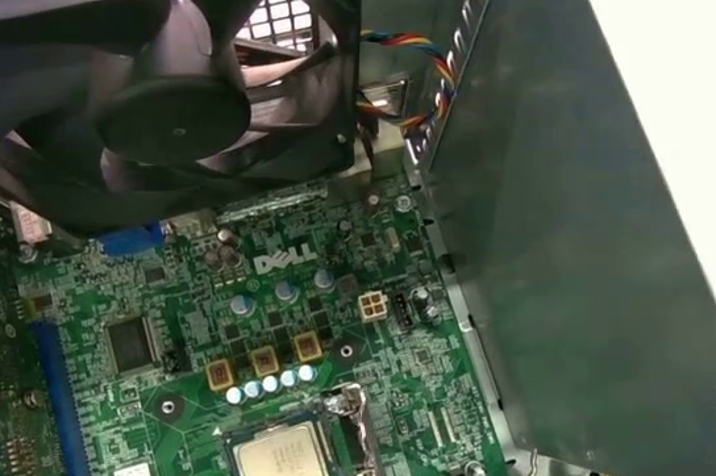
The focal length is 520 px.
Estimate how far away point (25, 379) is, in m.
0.18
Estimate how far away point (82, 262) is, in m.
0.22
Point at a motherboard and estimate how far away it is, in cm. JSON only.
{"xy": [261, 378], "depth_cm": 21.3}
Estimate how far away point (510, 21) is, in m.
0.13
